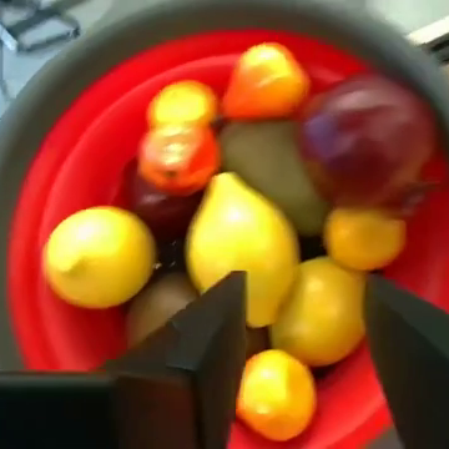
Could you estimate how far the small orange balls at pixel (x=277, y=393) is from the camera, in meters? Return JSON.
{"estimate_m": 0.15}
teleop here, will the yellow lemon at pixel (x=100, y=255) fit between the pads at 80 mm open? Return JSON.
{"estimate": true}
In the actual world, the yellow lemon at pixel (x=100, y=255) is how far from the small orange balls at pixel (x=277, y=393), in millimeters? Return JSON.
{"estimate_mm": 86}
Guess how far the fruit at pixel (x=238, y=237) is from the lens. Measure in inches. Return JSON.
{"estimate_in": 6}
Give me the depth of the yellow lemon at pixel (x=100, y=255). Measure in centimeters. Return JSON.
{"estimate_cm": 16}
